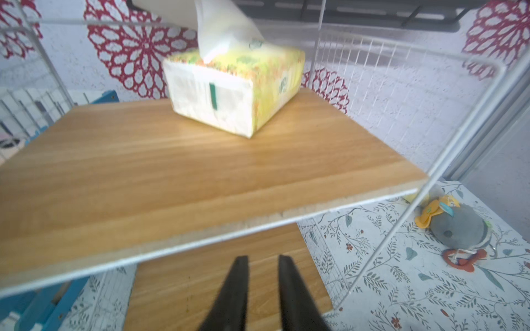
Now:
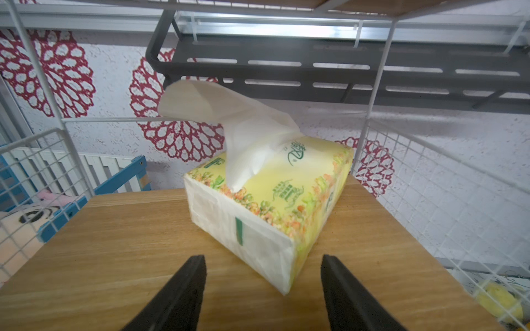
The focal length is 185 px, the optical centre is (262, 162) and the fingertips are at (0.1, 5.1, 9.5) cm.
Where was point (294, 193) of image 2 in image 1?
[252, 61]
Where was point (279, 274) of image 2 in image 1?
[244, 120]
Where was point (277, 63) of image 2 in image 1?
out of view
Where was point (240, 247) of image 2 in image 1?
[215, 112]
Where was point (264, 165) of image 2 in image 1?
[230, 49]
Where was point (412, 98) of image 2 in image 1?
[356, 18]
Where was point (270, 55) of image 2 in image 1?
out of view
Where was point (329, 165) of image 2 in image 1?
[282, 55]
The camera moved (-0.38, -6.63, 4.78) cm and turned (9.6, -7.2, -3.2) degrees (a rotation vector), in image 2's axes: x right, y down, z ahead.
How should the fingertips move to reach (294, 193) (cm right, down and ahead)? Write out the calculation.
Same point in image 1: (252, 61)
Lens distortion: small, but non-square pixels can throw off triangulation
Estimated depth ≈ 11.7 cm
Right of the camera ≈ 2.0 cm
Down from the camera ≈ 1.8 cm
From the fingertips = (right, down, depth) − fingertips = (2.0, 1.8, 11.7) − (0.1, 5.1, 9.5) = (1.9, -3.3, 2.2) cm
Is that point where the fingertips would close? no
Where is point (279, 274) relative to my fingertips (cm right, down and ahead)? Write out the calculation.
Same point in image 1: (244, 120)
Lens distortion: small, but non-square pixels can throw off triangulation
Estimated depth ≈ 10.8 cm
Right of the camera ≈ 1.0 cm
Down from the camera ≈ 6.1 cm
From the fingertips = (right, down, depth) − fingertips = (1.0, 6.1, 10.8) − (0.1, 5.1, 9.5) = (0.9, 1.0, 1.3) cm
Is that point where the fingertips would close? maybe
